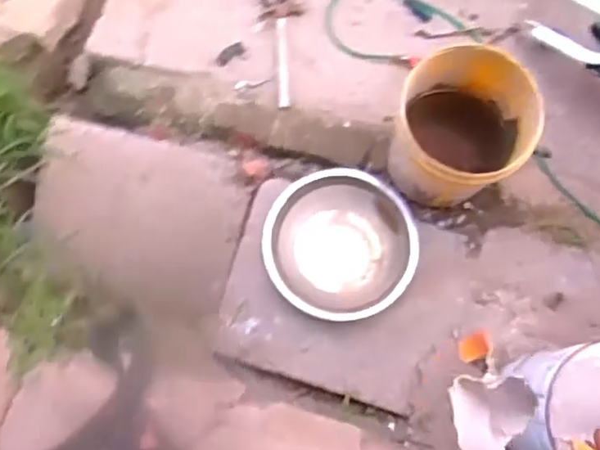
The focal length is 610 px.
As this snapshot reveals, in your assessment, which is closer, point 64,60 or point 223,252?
point 223,252

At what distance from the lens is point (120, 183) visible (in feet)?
5.638

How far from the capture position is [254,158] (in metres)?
1.769

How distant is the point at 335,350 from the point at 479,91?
744 millimetres

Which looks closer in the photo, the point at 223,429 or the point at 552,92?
the point at 223,429

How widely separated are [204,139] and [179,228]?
272mm

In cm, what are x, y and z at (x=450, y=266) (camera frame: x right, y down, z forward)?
(40.3, 11.1, 164.3)

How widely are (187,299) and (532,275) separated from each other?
95.4cm

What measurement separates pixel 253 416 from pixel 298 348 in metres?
0.258

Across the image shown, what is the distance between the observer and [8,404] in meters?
1.400

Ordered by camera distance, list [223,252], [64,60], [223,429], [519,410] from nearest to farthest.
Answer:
[519,410] → [223,429] → [223,252] → [64,60]

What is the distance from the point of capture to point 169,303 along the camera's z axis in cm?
174.9

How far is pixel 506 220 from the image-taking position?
1.665 meters

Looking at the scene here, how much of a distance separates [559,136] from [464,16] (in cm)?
45.4

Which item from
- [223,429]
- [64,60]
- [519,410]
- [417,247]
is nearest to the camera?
[519,410]

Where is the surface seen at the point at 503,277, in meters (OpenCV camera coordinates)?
(0.546, 0.142, 1.651)

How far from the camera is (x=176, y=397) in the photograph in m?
1.340

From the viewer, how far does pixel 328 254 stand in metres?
1.620

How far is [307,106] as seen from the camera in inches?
67.46

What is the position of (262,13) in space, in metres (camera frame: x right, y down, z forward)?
(-0.112, -0.631, 1.820)

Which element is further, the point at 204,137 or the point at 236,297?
the point at 204,137

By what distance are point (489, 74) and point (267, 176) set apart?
2.172 feet

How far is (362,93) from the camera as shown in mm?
1818
